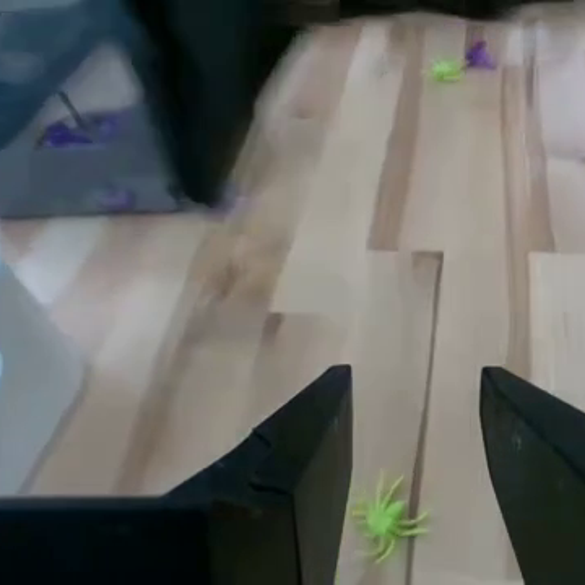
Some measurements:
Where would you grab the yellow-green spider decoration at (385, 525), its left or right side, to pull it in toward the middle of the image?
left
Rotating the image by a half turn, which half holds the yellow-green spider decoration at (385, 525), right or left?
left
